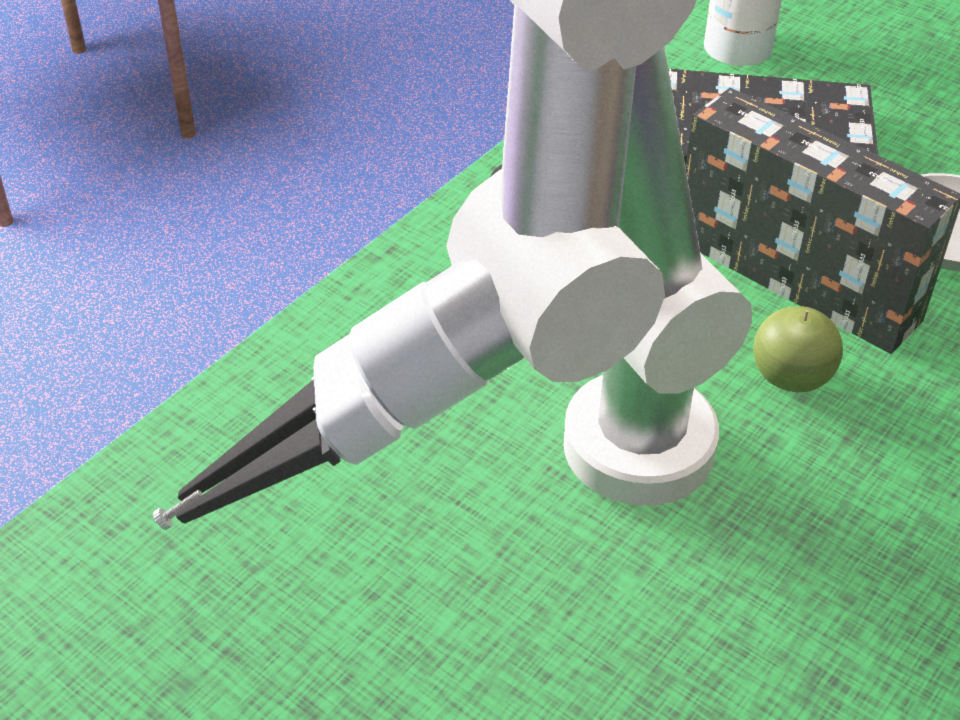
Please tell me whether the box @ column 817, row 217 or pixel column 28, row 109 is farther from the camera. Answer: pixel column 28, row 109
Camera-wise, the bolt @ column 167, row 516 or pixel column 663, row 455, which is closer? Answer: the bolt @ column 167, row 516
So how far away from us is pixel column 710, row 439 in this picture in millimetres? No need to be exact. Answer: 1108 millimeters
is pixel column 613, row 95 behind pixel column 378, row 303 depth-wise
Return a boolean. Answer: false
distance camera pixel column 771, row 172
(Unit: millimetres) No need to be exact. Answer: 1206 millimeters
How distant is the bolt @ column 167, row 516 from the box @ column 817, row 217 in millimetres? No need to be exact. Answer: 610 millimeters
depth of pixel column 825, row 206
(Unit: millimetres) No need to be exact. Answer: 1185 millimeters
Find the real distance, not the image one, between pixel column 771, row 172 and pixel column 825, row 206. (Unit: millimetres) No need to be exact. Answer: 56 millimeters
